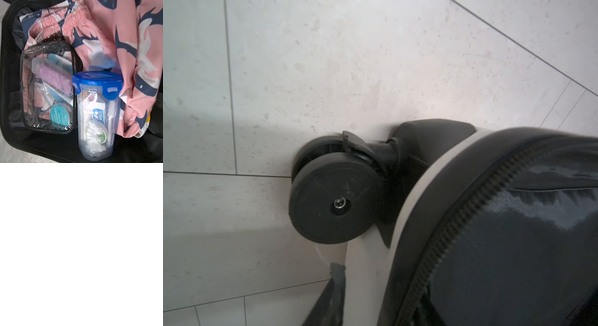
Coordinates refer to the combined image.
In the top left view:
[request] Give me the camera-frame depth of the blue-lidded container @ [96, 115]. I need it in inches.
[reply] 8
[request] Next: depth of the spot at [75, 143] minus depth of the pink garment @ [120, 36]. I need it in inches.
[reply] 3
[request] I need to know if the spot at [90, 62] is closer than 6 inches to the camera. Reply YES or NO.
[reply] NO
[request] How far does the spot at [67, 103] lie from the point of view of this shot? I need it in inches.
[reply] 11
